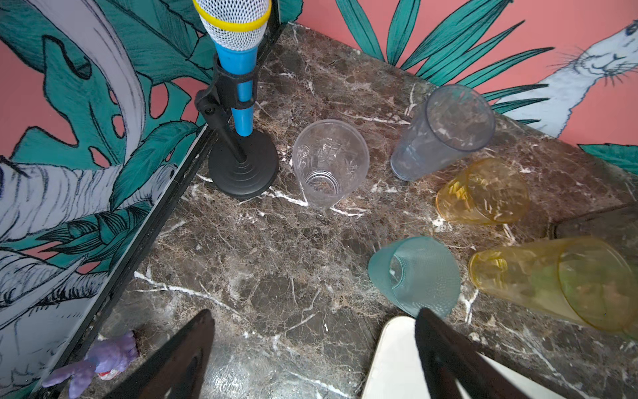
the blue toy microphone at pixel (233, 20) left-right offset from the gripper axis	5.1 centimeters to the left
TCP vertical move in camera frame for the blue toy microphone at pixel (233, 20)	Up
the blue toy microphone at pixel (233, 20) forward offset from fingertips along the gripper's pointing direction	12.5 centimeters
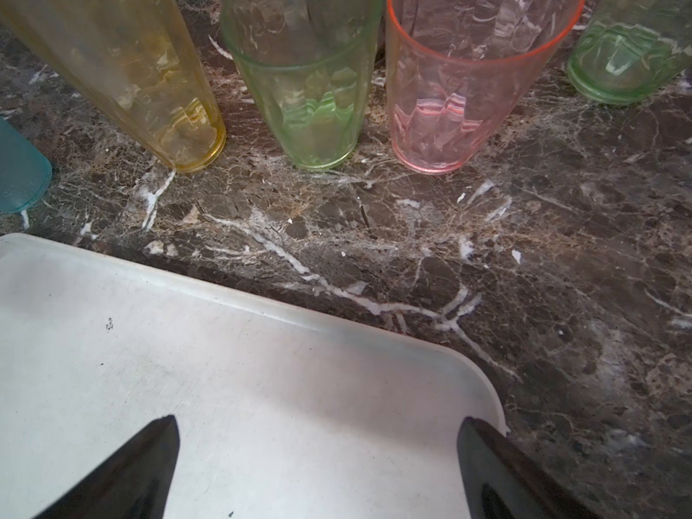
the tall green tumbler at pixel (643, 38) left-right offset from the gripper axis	19.5 centimeters to the right
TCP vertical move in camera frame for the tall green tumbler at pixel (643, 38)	Up
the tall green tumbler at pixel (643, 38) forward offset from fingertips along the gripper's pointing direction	14.7 centimeters
